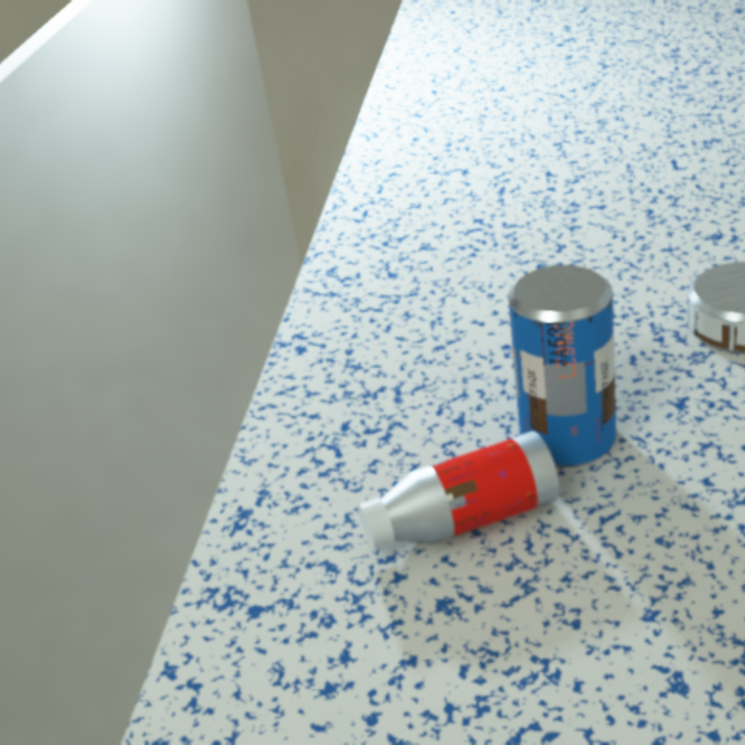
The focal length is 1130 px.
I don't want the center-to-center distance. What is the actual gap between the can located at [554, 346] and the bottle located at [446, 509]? 0.010 m
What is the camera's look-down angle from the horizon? 34°
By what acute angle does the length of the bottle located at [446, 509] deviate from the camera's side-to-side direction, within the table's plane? 18°
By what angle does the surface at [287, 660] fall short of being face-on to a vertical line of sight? 0°
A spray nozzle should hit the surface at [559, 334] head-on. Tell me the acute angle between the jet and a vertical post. 90°
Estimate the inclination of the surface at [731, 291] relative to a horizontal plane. 0°
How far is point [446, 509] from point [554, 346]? 0.120 m
